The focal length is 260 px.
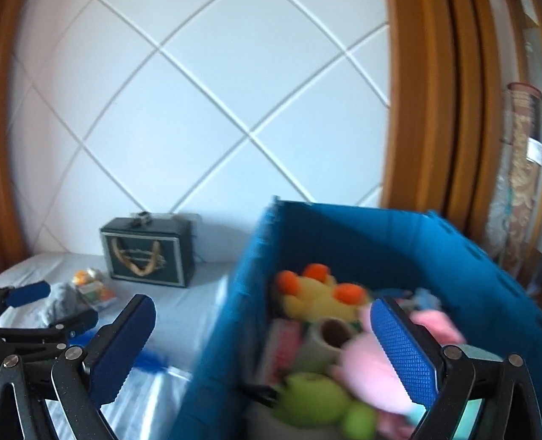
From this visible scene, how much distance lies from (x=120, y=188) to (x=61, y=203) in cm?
30.2

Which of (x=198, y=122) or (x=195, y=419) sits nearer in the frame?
(x=195, y=419)

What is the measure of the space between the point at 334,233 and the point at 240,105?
0.456m

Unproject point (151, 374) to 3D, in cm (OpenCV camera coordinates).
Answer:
(-23.8, 31.4, 42.1)

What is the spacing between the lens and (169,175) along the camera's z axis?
77.5 centimetres

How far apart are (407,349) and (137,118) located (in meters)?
0.862

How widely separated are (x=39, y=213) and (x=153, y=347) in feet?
2.639

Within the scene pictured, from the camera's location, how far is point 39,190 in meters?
0.734

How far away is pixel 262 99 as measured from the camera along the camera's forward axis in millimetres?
716

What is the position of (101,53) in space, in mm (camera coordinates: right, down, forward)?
(-564, -559, 605)

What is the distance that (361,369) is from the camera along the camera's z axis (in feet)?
0.532

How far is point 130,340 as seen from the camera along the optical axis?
8.0 centimetres

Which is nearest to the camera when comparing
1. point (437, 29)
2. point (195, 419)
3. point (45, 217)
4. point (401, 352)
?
point (401, 352)

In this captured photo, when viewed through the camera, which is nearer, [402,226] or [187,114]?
[402,226]

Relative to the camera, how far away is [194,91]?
2.269 feet

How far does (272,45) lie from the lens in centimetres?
65.8

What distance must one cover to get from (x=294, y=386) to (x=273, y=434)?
0.047 meters

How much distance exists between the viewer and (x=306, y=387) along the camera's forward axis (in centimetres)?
17.4

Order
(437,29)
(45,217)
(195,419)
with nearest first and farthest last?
(195,419), (437,29), (45,217)

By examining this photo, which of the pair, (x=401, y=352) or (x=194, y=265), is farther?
(x=194, y=265)

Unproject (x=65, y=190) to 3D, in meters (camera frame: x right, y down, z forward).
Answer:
(-0.762, -0.111, 0.751)

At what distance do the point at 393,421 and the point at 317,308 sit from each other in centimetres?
19.5

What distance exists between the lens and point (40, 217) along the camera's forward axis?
0.772 metres
